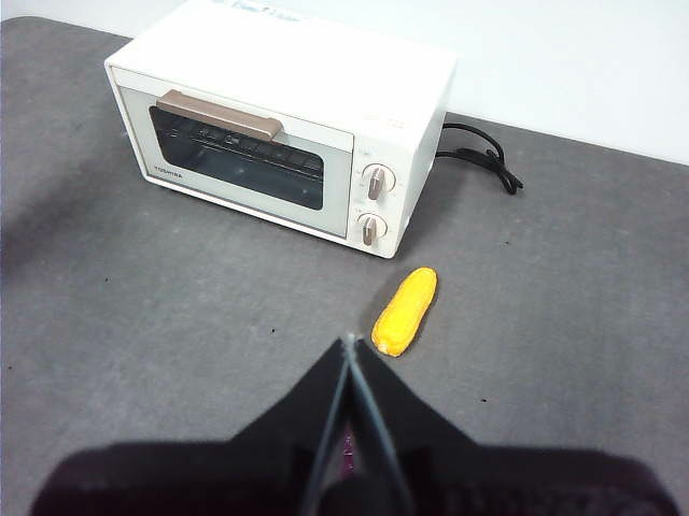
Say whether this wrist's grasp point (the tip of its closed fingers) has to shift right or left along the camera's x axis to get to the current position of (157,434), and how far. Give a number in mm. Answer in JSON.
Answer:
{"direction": "left", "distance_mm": 191}

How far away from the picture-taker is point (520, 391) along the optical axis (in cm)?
54.1

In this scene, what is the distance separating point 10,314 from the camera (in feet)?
1.80

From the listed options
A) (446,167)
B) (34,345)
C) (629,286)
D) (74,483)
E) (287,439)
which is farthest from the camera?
(446,167)

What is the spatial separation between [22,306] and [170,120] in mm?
273

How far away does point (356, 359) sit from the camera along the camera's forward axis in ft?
0.37

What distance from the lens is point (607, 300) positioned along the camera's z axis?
0.63 metres

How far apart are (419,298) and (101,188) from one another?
0.47 meters

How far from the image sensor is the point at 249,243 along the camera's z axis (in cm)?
64.6

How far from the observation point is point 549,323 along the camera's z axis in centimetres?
60.3

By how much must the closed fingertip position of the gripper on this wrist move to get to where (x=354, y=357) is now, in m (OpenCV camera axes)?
(0.001, -0.002, -0.018)

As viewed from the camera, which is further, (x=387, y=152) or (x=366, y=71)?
(x=366, y=71)

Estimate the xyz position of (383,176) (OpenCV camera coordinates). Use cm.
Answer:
(3.3, -8.5, 51.5)

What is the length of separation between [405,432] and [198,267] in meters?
0.57

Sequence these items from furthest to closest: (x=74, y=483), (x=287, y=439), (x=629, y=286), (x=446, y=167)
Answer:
1. (x=446, y=167)
2. (x=629, y=286)
3. (x=287, y=439)
4. (x=74, y=483)

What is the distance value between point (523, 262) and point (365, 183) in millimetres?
271

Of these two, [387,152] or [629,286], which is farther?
[629,286]

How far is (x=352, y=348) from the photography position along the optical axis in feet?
0.40

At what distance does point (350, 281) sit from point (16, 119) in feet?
1.97

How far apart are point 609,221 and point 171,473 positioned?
79.2cm

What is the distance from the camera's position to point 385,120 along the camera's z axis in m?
0.50

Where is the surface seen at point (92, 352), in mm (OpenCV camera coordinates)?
(-282, 104, 527)

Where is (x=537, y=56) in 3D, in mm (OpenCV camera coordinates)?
(293, -318, 774)

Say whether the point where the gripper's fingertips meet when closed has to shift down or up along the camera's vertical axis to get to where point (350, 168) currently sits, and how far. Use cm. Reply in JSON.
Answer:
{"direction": "up", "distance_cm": 12.2}

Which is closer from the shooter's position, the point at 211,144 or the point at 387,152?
the point at 387,152

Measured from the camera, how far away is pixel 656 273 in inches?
26.41

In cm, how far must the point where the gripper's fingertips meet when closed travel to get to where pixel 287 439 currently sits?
5.5
